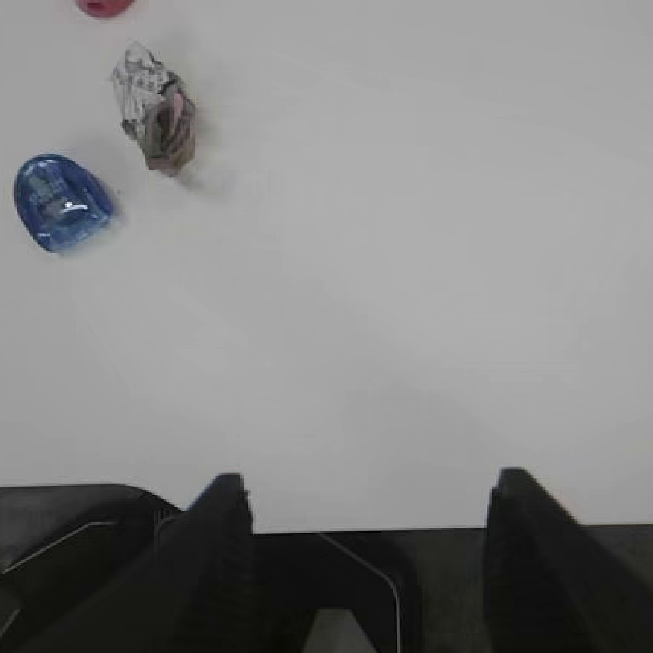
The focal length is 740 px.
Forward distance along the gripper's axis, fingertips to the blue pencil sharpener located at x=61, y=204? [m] 0.236 m
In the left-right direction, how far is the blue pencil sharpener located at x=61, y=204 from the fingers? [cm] Left by 13.2 cm
